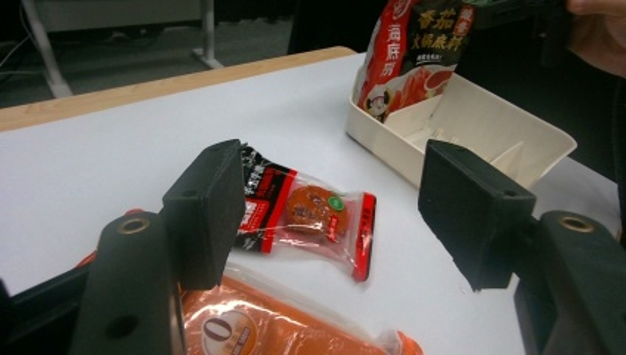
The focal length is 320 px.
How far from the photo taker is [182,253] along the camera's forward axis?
75 millimetres

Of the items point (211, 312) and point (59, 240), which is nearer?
point (211, 312)

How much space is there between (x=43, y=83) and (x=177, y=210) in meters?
1.889

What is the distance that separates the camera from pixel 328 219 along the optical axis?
0.960 feet

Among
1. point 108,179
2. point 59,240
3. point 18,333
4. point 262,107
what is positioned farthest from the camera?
point 262,107

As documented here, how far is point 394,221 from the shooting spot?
13.34 inches

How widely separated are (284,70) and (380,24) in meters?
0.247

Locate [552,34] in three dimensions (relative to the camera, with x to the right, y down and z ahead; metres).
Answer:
(0.257, -0.153, 0.340)

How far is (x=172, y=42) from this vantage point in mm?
2017

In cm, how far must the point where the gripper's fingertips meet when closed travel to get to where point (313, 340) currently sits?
15.9

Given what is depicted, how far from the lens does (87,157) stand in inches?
12.59

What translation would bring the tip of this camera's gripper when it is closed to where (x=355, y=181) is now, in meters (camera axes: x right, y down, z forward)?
(0.044, 0.008, 0.266)

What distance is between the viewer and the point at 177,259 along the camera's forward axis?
0.074 meters

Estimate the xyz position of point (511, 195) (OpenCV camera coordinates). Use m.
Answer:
(0.045, 0.004, 0.072)

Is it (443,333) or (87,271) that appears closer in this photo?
(87,271)

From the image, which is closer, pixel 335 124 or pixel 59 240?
pixel 59 240

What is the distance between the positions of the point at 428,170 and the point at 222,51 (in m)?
2.186

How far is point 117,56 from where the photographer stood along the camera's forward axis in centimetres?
175.8

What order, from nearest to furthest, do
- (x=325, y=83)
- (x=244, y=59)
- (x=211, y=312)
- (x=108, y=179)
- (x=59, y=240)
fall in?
(x=211, y=312), (x=59, y=240), (x=108, y=179), (x=325, y=83), (x=244, y=59)

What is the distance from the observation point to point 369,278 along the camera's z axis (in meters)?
0.282

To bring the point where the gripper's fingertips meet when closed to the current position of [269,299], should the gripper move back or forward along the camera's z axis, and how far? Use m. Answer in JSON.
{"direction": "forward", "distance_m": 0.131}

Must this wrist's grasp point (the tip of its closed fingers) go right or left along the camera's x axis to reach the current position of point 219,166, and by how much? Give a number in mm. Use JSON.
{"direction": "left", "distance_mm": 30}

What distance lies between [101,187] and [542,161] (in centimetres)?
48.0

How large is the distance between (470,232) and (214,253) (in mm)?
64

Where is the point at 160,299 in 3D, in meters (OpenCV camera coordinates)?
(-0.025, 0.020, 0.053)

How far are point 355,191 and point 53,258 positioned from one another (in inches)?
10.78

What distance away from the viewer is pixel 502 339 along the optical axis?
264 millimetres
